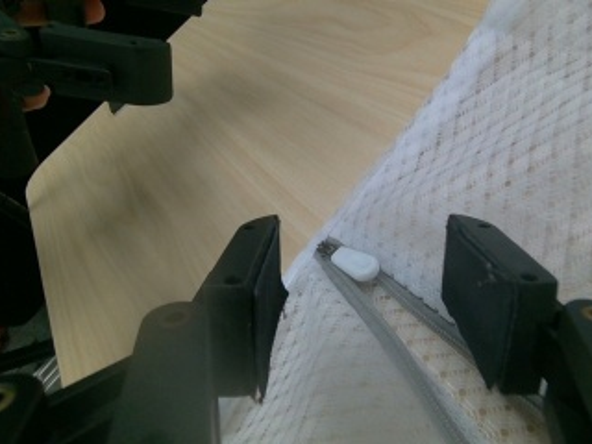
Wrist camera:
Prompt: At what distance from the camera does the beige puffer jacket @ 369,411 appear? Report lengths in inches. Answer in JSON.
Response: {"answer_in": null}

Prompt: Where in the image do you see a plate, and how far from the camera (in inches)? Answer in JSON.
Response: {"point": null, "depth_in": null}

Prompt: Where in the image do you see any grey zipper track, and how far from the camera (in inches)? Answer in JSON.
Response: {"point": [406, 356], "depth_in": 4.9}

